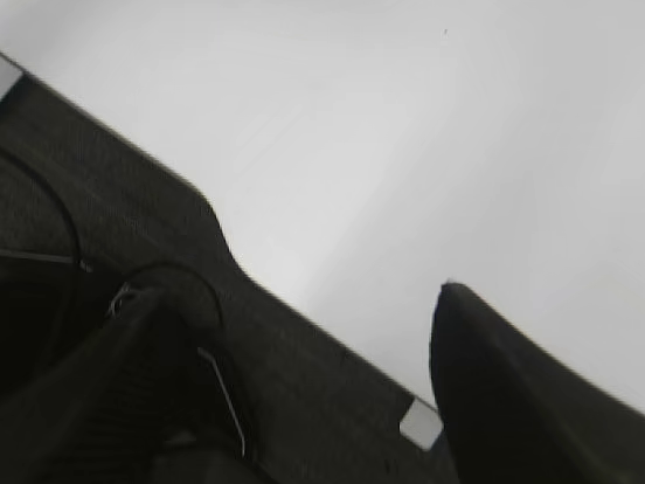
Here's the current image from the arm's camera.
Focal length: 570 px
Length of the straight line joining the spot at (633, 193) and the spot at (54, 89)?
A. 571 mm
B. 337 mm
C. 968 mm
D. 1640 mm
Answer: B. 337 mm
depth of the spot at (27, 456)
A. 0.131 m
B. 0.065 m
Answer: B. 0.065 m
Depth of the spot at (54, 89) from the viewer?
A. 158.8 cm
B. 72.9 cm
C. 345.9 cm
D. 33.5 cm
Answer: D. 33.5 cm
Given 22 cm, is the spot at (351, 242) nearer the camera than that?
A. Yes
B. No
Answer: B. No
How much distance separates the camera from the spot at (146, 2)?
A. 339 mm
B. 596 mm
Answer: A. 339 mm
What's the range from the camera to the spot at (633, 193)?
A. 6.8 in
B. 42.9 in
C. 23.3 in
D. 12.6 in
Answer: D. 12.6 in
